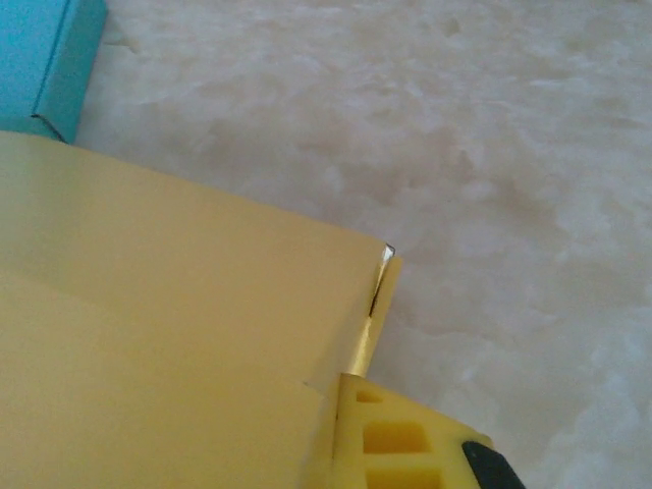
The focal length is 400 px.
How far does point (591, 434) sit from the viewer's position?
0.553ft

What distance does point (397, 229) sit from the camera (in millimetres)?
211

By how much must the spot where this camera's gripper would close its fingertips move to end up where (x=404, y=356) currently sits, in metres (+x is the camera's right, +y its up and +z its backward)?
(0.036, -0.014, -0.091)

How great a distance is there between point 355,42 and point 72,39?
17.9cm

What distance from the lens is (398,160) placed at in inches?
9.02

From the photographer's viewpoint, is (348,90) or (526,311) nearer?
(526,311)

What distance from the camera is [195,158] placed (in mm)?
235

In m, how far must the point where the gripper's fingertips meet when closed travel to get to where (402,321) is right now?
0.104

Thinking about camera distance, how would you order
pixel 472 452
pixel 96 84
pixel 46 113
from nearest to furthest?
pixel 472 452 → pixel 46 113 → pixel 96 84

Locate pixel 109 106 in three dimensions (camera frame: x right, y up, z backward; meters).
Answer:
(-0.138, 0.091, -0.254)

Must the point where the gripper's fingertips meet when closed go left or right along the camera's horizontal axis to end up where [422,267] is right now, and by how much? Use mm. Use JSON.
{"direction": "right", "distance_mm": 48}

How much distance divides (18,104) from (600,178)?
32.3cm

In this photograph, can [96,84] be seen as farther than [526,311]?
Yes

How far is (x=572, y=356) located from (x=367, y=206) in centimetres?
12.1

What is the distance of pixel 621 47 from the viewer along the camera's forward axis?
0.852 feet

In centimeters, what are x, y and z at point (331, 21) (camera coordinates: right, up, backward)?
(0.4, 15.9, -27.9)

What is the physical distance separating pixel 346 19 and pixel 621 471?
0.975 ft

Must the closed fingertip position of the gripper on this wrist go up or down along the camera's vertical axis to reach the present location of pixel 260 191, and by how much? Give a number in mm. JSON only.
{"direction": "up", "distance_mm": 68}

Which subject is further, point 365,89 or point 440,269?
point 365,89

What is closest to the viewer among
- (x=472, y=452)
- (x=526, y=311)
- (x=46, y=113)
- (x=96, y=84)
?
(x=472, y=452)

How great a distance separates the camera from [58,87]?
0.758 ft

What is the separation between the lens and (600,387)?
17.6 cm

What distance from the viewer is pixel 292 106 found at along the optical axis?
0.248 m

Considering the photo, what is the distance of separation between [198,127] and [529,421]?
0.234 m

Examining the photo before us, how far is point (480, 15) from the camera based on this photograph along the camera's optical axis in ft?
0.907

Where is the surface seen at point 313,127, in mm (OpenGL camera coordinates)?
(-8, 73, -240)

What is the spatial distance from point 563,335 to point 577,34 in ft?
0.687
